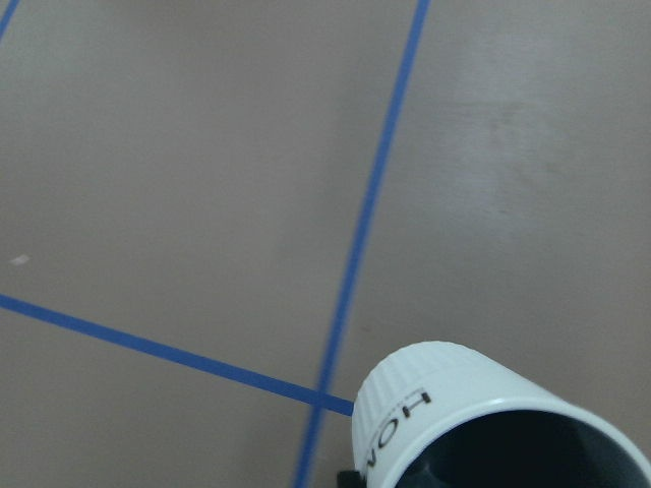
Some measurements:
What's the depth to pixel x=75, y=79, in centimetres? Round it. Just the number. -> 43
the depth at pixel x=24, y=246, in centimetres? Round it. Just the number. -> 40
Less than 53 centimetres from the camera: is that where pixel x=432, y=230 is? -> yes
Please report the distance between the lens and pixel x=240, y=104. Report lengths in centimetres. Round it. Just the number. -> 41
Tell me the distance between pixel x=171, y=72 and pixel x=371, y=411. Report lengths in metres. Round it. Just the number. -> 0.37
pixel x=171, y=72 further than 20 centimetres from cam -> yes
